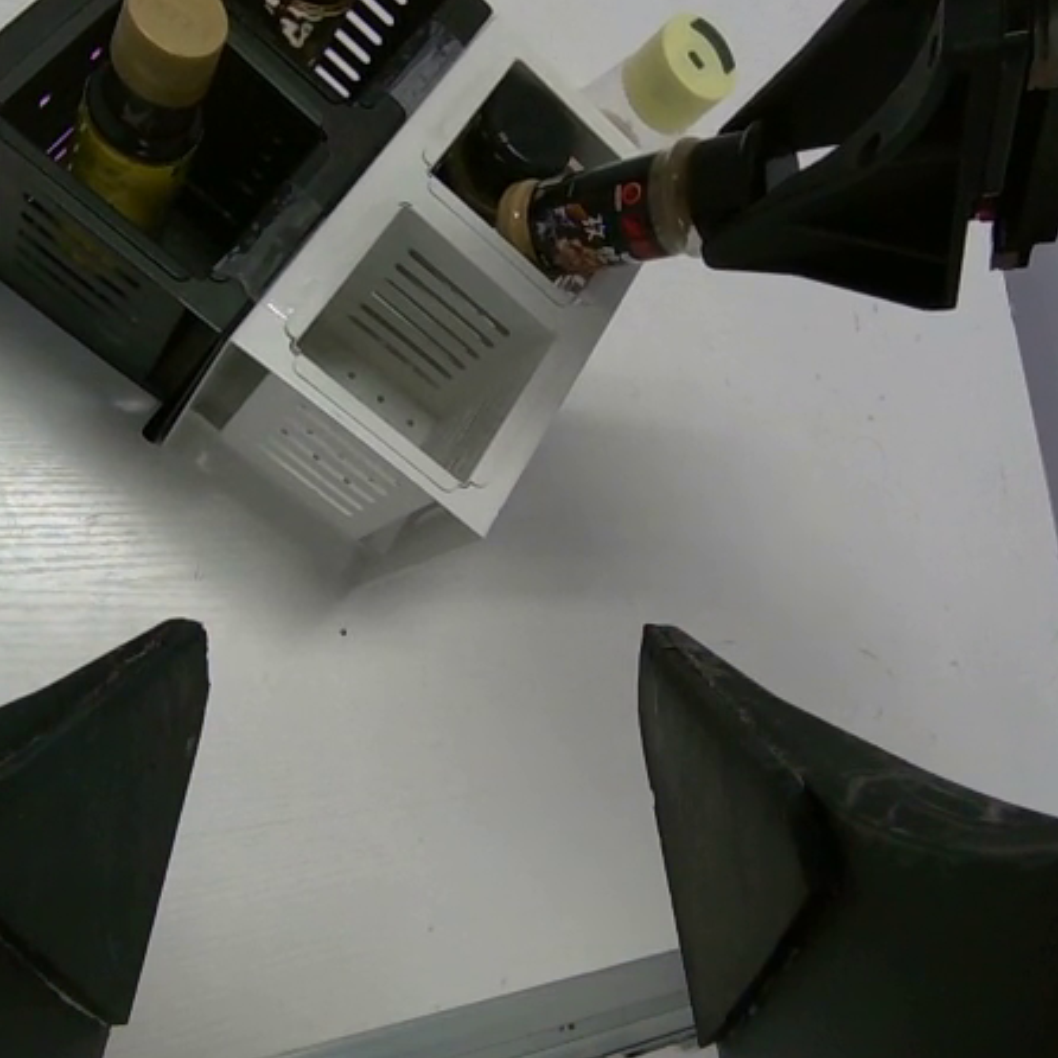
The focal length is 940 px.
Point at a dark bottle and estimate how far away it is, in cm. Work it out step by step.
Pixel: (141, 129)
Endpoints: (98, 71), (200, 114)
Apparent size = sqrt((200 - 98)^2 + (114 - 71)^2) = 111 px
Actual size: about 3.2 cm
Distance from the camera = focal length * actual size / apparent size = 940 * 3.2 / 111 = 27.1 cm
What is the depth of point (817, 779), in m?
0.08
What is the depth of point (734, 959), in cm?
9.7
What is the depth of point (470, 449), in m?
0.35
